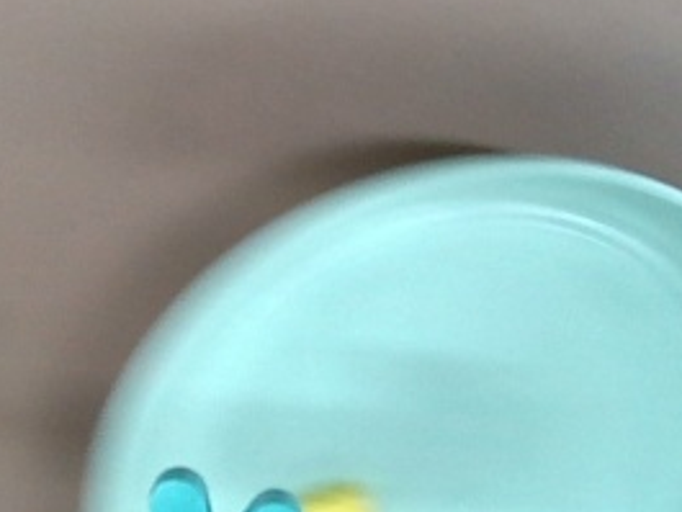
Find the distance between the point at (x=21, y=217) and the camera.
1) 23.9 centimetres 2) 47.7 centimetres
1) 23.9 centimetres
Please report the distance between the lens and the green plate at pixel (x=657, y=340).
1) 14.1 centimetres 2) 27.0 centimetres
2) 27.0 centimetres
Check whether the distance from the camera to the point at (x=636, y=145) is below 10 centimetres.
1) Yes 2) No
2) No
Of the point at (x=657, y=294) and the point at (x=88, y=37), which has the smaller depth?
1) the point at (x=657, y=294) 2) the point at (x=88, y=37)
2) the point at (x=88, y=37)
how far apart the point at (x=487, y=191) and the green plate at pixel (x=657, y=340)
1) 3.3 centimetres 2) 14.3 centimetres 3) 6.9 centimetres 4) 1.6 centimetres
3) 6.9 centimetres
Now find how far the point at (x=320, y=312) is from the point at (x=657, y=294).
1) 17.4 centimetres 2) 4.4 centimetres 3) 34.4 centimetres 4) 8.8 centimetres
4) 8.8 centimetres
dist the point at (x=88, y=37) to the point at (x=186, y=410)?
1) 19.2 centimetres 2) 39.2 centimetres 3) 79.9 centimetres 4) 9.4 centimetres
4) 9.4 centimetres
how far away is the point at (x=21, y=217) from the point at (x=636, y=145)
1) 27.8 centimetres 2) 88.8 centimetres 3) 15.5 centimetres 4) 49.6 centimetres
3) 15.5 centimetres
